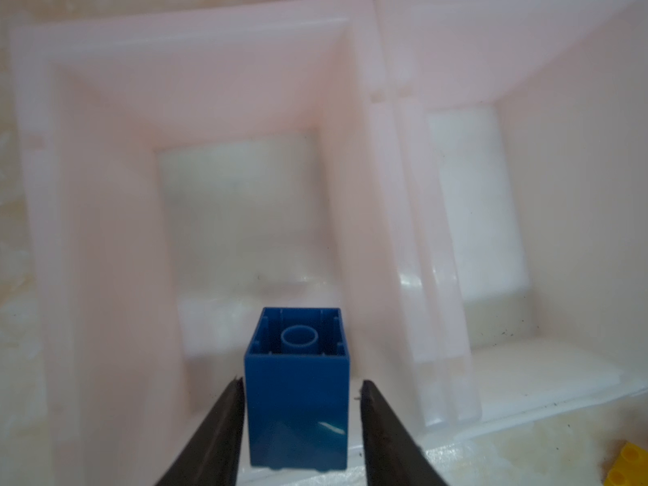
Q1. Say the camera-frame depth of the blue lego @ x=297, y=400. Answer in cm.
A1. 9.0 cm

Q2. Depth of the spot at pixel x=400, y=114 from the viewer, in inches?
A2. 3.8 in

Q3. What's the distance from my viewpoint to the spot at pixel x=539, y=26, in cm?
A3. 12.0 cm

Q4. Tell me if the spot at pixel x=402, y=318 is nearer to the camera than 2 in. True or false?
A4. false

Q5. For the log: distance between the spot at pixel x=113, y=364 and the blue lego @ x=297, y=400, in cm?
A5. 6.6 cm

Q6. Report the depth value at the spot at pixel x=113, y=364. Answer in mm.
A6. 90 mm

